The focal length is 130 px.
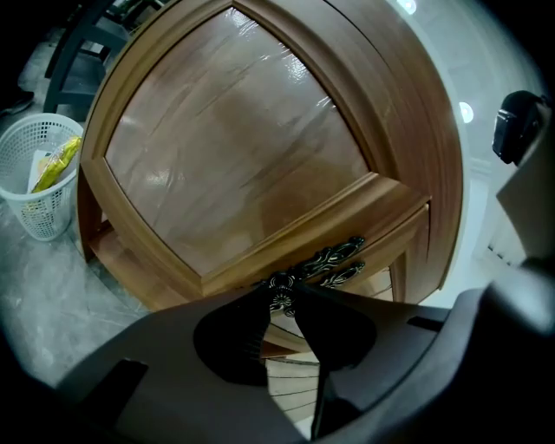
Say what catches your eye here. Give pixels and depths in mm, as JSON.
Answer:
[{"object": "wooden cabinet door", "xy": [235, 146], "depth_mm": 74}]

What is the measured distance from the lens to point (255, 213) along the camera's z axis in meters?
0.10

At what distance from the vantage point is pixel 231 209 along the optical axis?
9.6 cm

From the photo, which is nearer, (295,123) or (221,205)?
(295,123)

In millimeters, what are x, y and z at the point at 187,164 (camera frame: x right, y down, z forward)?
(-65, -41, 78)

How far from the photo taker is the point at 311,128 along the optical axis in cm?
7.0

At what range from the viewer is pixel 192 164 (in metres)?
0.08

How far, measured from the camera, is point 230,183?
0.282 ft

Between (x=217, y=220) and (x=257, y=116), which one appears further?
(x=217, y=220)

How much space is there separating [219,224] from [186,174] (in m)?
0.05

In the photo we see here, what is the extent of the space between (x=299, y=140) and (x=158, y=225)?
14.4 centimetres

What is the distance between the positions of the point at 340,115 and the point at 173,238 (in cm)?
17.2

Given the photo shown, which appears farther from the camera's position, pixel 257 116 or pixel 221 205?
pixel 221 205

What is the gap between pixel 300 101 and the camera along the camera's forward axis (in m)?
0.06

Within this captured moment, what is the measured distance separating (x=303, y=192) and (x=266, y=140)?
43 mm

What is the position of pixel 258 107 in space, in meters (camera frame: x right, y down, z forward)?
(-0.012, -0.068, 0.063)

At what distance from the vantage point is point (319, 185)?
0.09 metres

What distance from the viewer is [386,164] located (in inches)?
2.86
